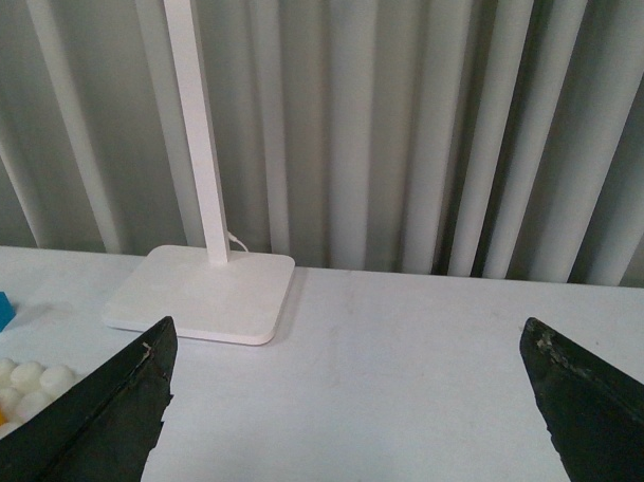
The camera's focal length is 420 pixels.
For alignment with the base studs located at (25, 378), how should the TCP move sideways and vertically in the tool frame?
0.260 m to the left and 0.231 m down

Tell me how much farther the gripper must advance to line up with the base studs located at (25, 378).
0.182 m

